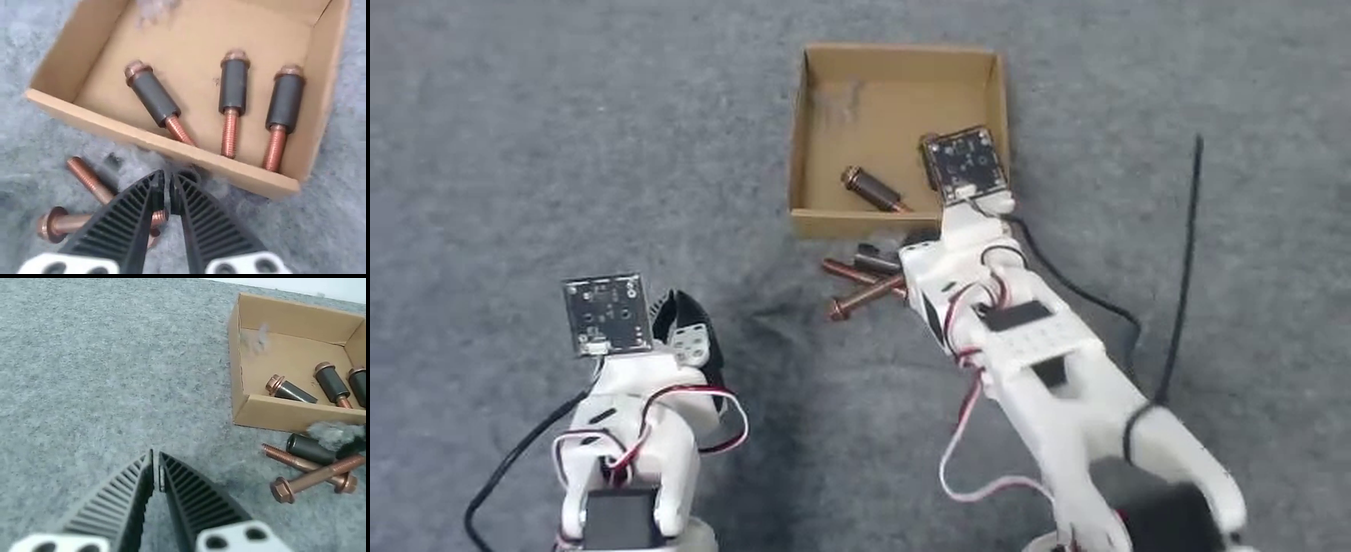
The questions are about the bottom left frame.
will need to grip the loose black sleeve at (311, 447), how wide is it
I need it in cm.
Approximately 1.6cm.
